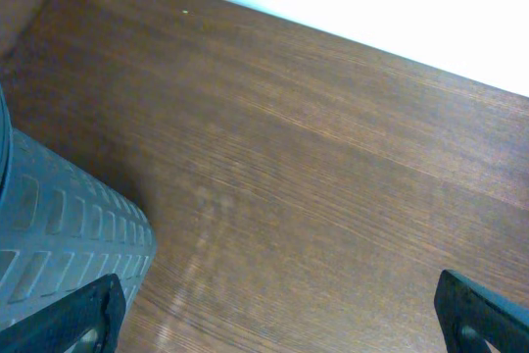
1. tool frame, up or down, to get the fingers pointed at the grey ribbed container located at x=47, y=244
down
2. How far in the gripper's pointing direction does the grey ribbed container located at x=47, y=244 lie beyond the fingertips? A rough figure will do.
~70 millimetres
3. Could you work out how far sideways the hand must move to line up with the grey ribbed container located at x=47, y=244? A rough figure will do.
left 131 millimetres
